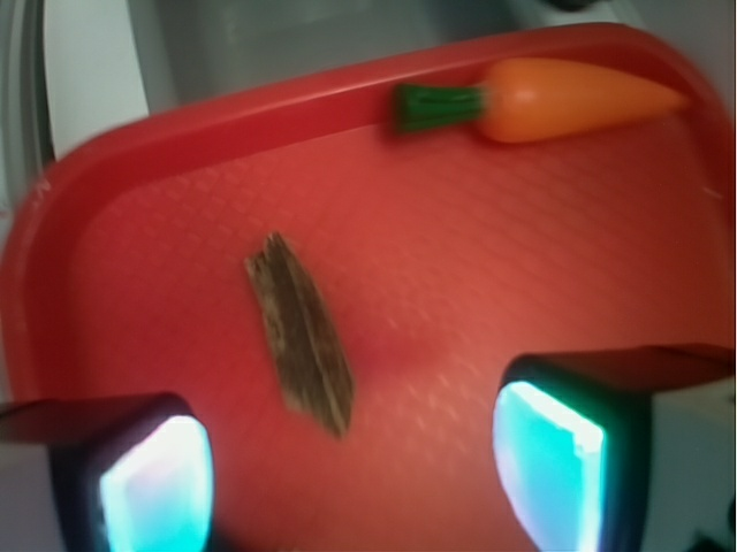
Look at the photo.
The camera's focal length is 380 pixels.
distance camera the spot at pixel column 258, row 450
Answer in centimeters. 12.7 centimeters
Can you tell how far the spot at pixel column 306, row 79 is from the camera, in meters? 0.135 meters
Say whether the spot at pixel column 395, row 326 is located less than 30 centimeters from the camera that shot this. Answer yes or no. yes
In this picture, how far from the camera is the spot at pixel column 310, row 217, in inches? 5.5 inches
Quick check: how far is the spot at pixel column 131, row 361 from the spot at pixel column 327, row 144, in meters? 0.107 meters
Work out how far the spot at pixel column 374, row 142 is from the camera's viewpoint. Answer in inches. 5.7 inches
